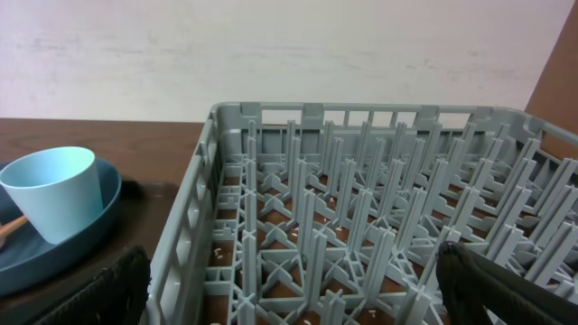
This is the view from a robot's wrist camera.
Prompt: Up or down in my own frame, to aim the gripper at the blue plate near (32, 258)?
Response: You'd move down.

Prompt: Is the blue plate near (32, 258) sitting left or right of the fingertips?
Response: Left, as far as I can tell.

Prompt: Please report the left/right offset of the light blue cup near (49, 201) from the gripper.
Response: From here, 21.8 centimetres left.

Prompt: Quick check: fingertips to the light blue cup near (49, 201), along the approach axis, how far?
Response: Something like 15.3 centimetres.

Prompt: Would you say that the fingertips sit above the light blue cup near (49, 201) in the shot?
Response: No.

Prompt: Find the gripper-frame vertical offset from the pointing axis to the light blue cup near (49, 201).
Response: It's 7.3 centimetres down.

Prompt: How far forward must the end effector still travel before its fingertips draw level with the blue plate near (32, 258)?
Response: 10.8 centimetres ahead.

